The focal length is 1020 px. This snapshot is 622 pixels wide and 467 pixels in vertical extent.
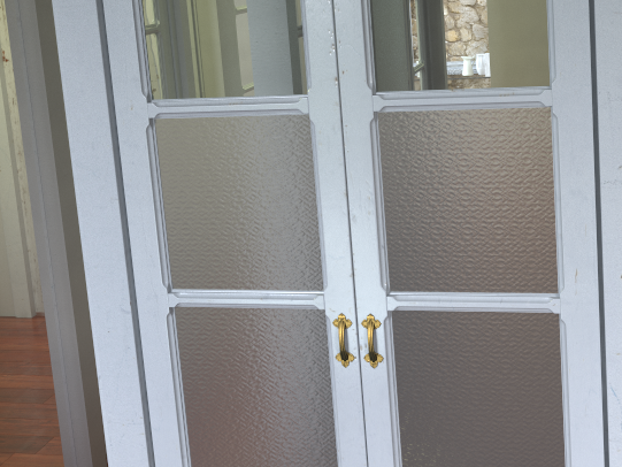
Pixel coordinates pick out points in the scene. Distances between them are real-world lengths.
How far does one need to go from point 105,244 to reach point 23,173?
357 centimetres

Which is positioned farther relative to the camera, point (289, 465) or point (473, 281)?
point (289, 465)

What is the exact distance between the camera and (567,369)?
2118 millimetres

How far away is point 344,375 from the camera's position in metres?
2.27

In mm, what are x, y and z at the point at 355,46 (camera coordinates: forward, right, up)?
(2047, 91, 380)

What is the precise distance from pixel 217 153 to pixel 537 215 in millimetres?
696

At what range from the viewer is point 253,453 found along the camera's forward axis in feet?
7.89

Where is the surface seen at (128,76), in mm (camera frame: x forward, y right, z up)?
(2212, -395, 340)

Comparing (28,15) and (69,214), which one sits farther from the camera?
(69,214)

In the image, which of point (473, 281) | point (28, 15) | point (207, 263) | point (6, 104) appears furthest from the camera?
point (6, 104)

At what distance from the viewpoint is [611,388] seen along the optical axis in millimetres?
2088

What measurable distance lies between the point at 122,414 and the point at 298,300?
1.72 feet

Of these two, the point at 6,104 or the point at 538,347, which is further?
the point at 6,104

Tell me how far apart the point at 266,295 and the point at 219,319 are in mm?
134

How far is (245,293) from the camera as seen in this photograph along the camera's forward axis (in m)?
2.29

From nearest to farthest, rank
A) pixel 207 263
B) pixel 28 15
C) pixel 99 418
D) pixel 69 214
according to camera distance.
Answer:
pixel 207 263
pixel 28 15
pixel 69 214
pixel 99 418

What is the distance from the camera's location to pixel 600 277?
2.06m

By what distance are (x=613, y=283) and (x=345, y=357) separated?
0.60 meters

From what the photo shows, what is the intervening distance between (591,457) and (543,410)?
0.45ft

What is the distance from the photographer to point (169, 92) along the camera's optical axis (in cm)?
221

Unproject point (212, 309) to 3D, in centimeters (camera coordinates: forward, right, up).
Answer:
(233, -22, -17)

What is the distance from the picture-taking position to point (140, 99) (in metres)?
2.22

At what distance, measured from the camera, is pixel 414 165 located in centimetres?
210
